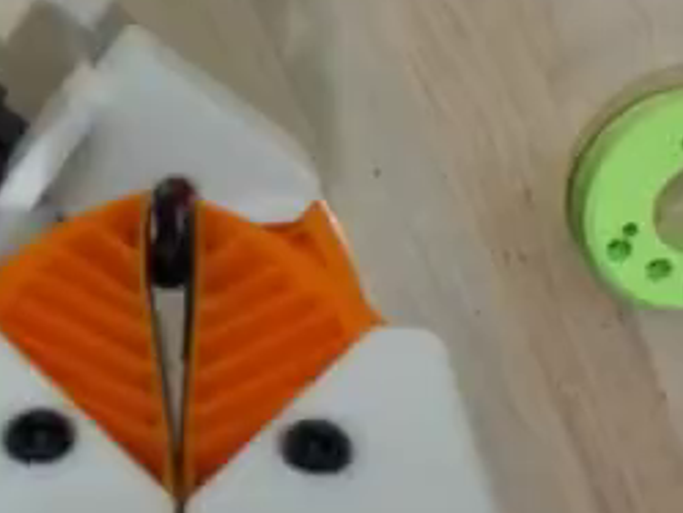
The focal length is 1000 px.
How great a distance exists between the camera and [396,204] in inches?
16.52

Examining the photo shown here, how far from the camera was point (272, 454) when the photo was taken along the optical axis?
0.444 feet

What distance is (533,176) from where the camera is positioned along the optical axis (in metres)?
0.42

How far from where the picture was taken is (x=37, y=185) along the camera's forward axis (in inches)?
7.62

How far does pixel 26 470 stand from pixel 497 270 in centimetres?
32.2

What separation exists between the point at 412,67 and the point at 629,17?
0.08 metres

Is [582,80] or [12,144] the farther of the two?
[582,80]

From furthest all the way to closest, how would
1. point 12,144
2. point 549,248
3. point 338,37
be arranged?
1. point 549,248
2. point 338,37
3. point 12,144

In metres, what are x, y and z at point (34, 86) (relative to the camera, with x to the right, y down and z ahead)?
(-0.119, -0.066, 0.375)

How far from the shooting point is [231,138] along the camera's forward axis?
21.2 centimetres

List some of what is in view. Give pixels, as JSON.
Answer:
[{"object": "small dark screw", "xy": [168, 218]}]

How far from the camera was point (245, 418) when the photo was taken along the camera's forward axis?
14.5 centimetres

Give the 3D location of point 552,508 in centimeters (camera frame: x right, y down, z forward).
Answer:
(9.2, 11.3, 48.9)

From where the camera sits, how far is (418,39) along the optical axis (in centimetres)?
39.5

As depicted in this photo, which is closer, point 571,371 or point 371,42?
point 371,42

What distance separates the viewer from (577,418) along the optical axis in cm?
47.3

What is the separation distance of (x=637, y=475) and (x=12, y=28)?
1.105 ft

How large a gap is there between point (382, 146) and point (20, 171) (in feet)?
0.76
